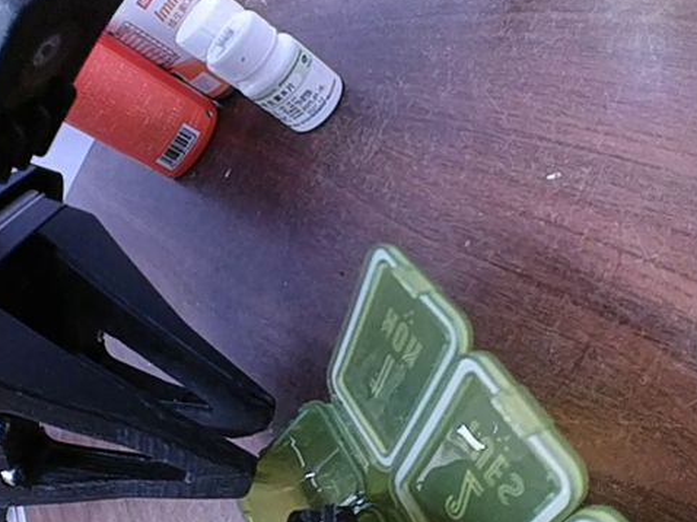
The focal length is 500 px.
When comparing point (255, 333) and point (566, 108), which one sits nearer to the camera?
point (566, 108)

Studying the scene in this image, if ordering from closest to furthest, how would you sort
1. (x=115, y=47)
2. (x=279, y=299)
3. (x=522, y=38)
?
1. (x=522, y=38)
2. (x=279, y=299)
3. (x=115, y=47)

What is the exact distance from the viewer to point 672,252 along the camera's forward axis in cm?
9.0

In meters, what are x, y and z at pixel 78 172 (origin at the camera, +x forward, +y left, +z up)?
(0.523, 0.321, 0.106)

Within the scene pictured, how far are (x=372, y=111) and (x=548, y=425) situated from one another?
138 mm

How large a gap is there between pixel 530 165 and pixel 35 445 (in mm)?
151

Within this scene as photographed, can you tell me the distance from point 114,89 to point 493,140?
0.619ft

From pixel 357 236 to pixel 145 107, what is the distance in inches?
5.96

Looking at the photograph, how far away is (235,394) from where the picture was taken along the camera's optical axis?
126mm

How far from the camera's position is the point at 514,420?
0.065 meters

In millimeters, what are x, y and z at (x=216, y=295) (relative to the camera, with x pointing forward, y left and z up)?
(199, 54, -14)

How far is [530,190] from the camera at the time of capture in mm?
120

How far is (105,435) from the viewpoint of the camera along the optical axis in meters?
0.094

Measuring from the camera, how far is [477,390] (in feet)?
0.235

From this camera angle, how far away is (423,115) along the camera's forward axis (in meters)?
0.157

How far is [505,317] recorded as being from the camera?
0.113 meters

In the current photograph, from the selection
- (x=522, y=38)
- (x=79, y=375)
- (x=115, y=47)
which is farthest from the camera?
(x=115, y=47)

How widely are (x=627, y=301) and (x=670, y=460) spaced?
0.035m

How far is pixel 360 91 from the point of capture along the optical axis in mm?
186

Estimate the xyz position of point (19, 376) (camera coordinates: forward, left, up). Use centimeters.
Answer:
(8.3, 6.6, -2.3)

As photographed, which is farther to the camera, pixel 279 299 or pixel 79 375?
pixel 279 299

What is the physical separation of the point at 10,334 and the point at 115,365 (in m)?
0.059
